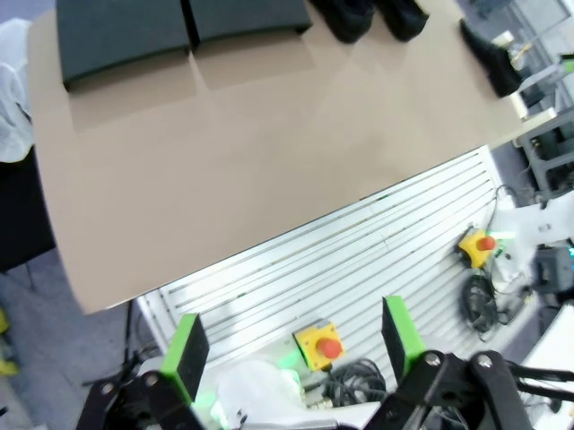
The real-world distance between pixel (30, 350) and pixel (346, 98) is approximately 156 cm.
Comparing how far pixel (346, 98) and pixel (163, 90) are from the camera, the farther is pixel (346, 98).
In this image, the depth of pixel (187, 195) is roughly 48 cm.
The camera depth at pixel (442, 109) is 67 cm.
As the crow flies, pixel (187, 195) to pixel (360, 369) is 51 cm.
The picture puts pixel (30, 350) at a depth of 103 cm.
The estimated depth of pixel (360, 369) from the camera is 65 cm.
